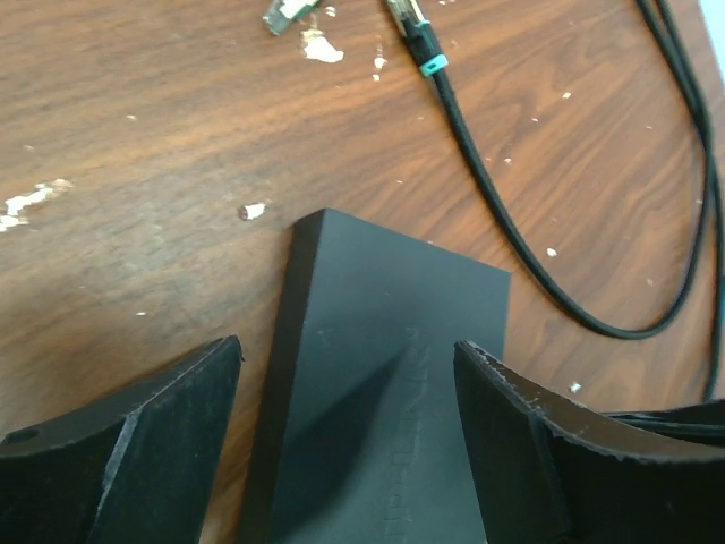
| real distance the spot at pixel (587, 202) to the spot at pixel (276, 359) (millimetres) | 237 |
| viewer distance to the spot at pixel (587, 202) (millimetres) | 293 |
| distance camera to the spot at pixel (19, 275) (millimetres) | 126 |
